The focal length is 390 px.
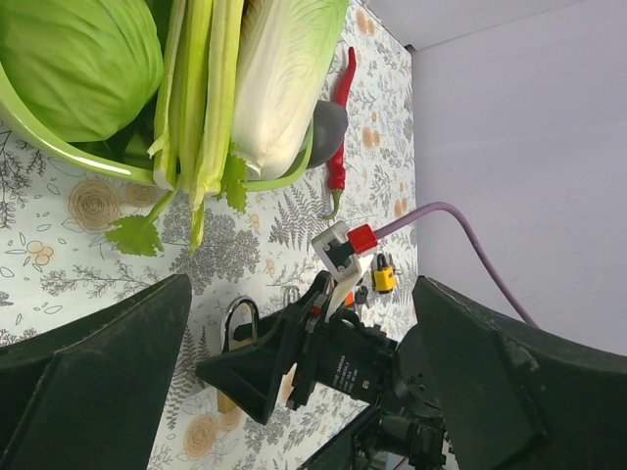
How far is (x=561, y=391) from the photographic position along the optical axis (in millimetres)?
65

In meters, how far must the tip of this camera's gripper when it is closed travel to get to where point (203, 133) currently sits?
0.141

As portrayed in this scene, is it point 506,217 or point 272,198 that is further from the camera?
point 506,217

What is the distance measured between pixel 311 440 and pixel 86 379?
0.509 meters

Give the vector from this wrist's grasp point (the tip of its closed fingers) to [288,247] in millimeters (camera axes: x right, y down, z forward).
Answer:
(-21, -7, 339)

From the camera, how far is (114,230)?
0.272 m

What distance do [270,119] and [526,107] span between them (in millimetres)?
729

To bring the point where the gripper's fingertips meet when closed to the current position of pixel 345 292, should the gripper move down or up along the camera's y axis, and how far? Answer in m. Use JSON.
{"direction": "down", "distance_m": 0.024}

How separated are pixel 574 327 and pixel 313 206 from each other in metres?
0.611

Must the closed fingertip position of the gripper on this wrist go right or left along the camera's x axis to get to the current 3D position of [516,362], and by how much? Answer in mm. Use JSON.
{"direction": "right", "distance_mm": 45}

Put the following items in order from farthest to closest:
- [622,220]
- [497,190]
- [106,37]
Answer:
[497,190]
[622,220]
[106,37]

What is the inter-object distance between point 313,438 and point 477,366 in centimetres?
49.5

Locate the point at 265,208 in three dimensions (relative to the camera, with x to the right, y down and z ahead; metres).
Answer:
(-0.048, -0.036, 0.451)

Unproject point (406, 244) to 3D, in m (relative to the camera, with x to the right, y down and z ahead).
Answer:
(0.216, 0.012, 0.828)

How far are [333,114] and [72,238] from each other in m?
0.308

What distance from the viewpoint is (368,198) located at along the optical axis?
0.682 m

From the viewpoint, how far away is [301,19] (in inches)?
11.20

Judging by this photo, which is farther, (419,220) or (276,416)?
(419,220)

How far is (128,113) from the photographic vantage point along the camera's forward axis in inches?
9.03

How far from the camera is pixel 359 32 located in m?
0.662

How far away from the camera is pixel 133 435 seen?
10.2 centimetres

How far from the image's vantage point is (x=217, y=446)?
1.262ft

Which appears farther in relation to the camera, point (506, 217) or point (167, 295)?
point (506, 217)

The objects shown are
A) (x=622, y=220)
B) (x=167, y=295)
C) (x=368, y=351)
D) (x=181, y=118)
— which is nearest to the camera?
(x=167, y=295)

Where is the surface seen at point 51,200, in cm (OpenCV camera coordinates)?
(-17.8, -2.7, 26.6)

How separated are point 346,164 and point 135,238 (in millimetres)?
405

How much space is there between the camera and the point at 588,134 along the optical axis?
0.729 m
